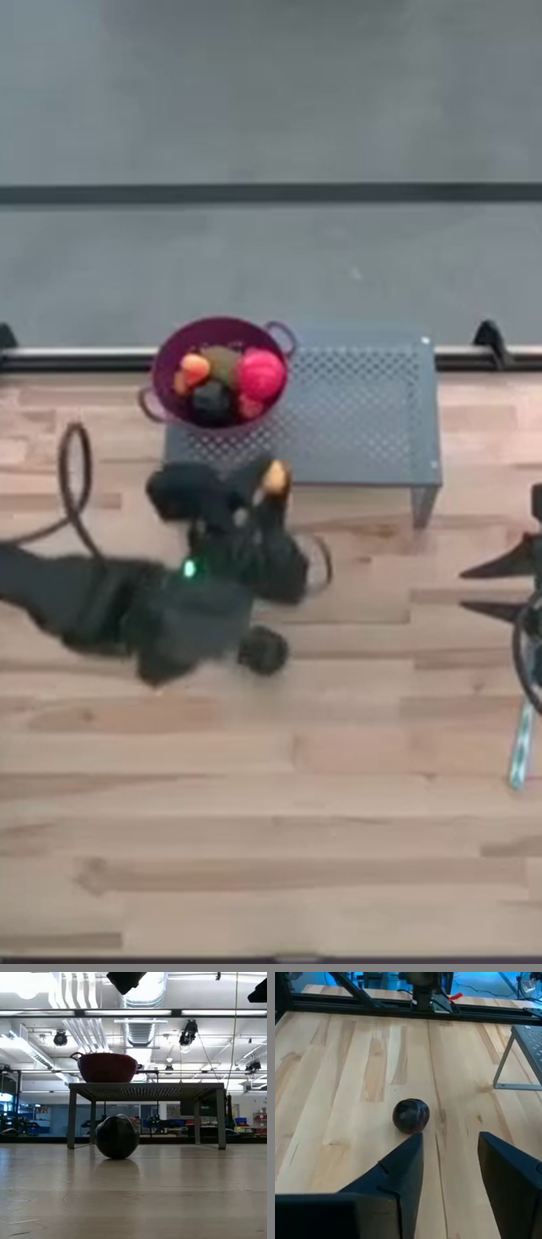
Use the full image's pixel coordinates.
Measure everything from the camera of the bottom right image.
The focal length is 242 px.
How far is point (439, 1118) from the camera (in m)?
0.432
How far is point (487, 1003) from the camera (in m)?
0.785
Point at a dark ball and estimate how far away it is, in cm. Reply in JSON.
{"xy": [411, 1114], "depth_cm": 36.3}
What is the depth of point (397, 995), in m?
0.762
